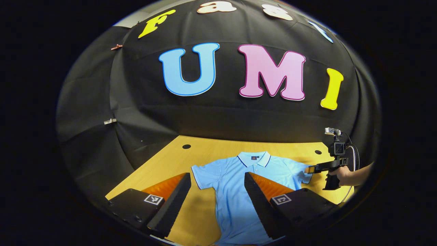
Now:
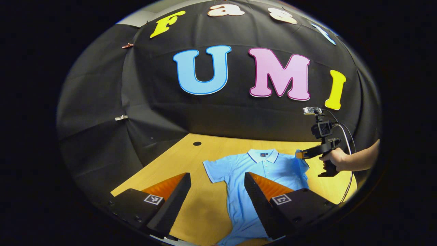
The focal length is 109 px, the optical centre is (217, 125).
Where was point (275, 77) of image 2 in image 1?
[267, 75]
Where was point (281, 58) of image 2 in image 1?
[274, 55]
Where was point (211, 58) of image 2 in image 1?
[197, 56]
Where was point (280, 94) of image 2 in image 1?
[272, 94]
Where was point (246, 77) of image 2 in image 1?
[236, 76]
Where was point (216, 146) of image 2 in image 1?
[206, 149]
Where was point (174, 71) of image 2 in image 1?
[160, 71]
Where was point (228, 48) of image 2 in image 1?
[216, 46]
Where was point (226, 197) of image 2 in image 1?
[214, 204]
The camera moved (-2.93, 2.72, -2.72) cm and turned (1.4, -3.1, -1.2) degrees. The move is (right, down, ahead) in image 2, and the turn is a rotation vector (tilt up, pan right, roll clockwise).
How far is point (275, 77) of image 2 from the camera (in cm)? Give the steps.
Match in image 1: (267, 75)
Lens distortion: too large to triangulate
Depth: about 43.1 cm
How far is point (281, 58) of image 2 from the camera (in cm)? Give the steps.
Match in image 1: (274, 55)
Lens distortion: too large to triangulate
Depth: about 37.8 cm
